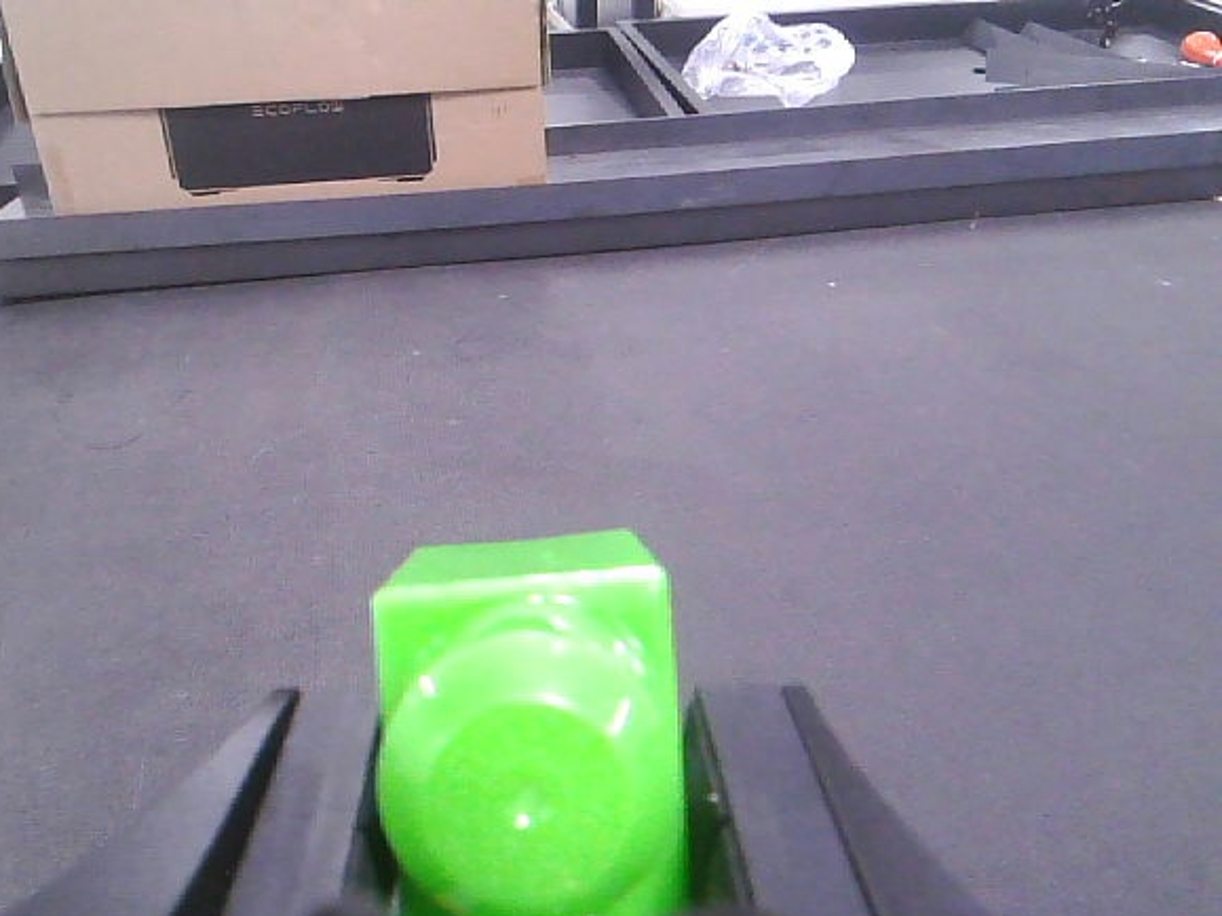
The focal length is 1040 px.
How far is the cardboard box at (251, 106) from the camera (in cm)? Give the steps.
Real span ≈ 45.8 cm
Opposite edges: (24, 106), (543, 106)
Apparent span = 543 − 24 = 519 px
Distance from the camera = focal length × real span / apparent span = 1040 × 45.8 / 519 = 91.8 cm
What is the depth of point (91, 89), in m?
0.93
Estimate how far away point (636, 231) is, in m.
1.05
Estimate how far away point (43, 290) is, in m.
1.00
